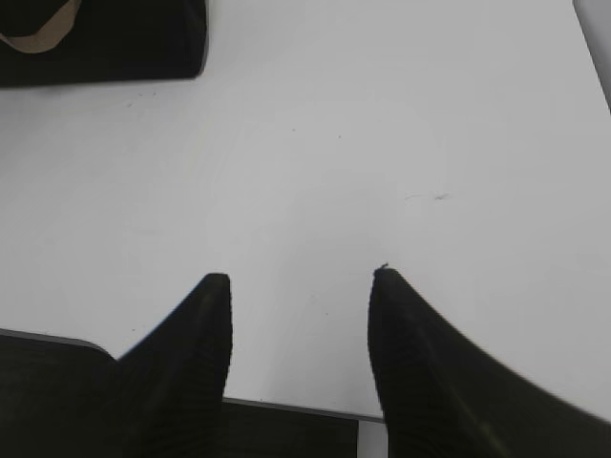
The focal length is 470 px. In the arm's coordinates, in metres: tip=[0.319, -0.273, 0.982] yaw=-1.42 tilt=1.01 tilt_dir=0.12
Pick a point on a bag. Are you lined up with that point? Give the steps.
Bag: pixel (104, 43)
Spot straight below the gripper: (282, 430)
Gap right in the image ≈ -0.165 m
Gap up in the image ≈ 0.319 m
Image right, in the arm's axes = (cos(yaw), sin(yaw)) = (cos(-1.42), sin(-1.42)) = (0.150, -0.989)
Image up, in the arm's axes = (-sin(yaw), cos(yaw)) = (0.989, 0.150)
Move = gap right × image right + gap up × image up = -0.165 × (0.150, -0.989) + 0.319 × (0.989, 0.150) = (0.291, 0.211) m
Target = tip + move = (0.319, -0.273) + (0.291, 0.211) = (0.610, -0.062) m
Distance to move = √(0.291² + 0.211²) = 0.359 m
Lined up (within 0.02 m)? 0.359 ≥ 0.02, so no
